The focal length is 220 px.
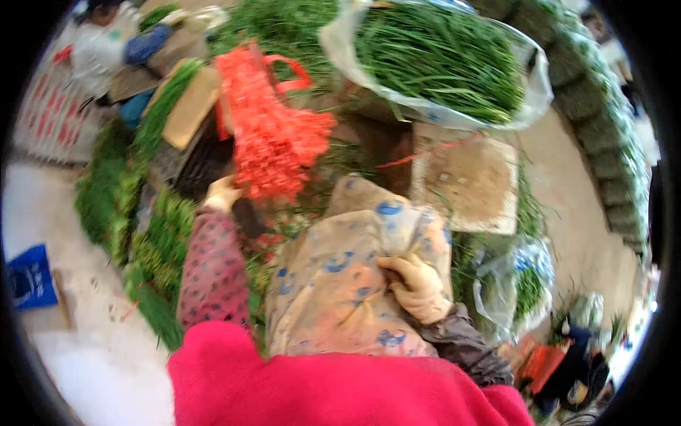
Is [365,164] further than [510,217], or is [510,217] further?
[365,164]

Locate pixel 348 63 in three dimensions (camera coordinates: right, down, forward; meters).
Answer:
(0.030, -0.319, 0.375)

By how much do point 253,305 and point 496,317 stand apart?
94.0 centimetres

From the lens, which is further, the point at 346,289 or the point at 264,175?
the point at 264,175

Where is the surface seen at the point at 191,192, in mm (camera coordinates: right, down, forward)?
(-591, -93, 758)

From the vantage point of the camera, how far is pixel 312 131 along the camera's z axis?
0.401 metres

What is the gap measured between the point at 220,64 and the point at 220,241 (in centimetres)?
47.8

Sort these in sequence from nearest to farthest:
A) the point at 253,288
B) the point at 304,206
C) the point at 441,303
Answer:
the point at 441,303
the point at 253,288
the point at 304,206

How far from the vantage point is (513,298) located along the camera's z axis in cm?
57.7

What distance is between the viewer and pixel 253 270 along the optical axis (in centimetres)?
76.5

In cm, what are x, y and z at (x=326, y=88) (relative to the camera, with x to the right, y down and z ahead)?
(-3.5, -56.1, 84.6)

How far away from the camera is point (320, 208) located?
87.0 cm

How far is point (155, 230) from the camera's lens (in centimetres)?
72.2

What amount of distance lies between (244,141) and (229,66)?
0.823 ft

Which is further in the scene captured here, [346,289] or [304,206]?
[304,206]

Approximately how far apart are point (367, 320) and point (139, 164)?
3.321 ft

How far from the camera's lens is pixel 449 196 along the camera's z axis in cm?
56.9

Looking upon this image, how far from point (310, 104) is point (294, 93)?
0.143 m

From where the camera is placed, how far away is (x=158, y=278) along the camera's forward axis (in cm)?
64.8

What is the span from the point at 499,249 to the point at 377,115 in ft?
2.683

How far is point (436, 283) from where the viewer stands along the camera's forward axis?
35.0 cm

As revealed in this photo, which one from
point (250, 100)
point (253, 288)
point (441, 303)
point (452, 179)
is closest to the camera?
point (441, 303)

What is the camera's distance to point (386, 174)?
2.639ft
